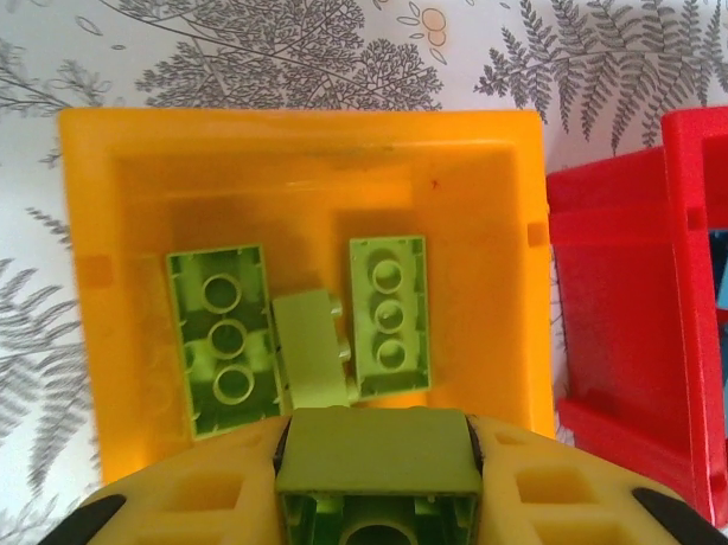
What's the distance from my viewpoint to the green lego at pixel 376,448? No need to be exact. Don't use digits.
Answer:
eight centimetres
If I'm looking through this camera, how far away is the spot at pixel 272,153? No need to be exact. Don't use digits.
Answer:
eleven centimetres
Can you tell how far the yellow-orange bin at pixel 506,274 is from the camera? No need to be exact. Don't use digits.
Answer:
thirteen centimetres
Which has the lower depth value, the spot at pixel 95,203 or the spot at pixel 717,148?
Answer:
the spot at pixel 95,203
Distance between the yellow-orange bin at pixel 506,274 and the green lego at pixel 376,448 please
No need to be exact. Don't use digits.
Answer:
eight centimetres
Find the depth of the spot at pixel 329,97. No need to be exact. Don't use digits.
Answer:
nineteen centimetres
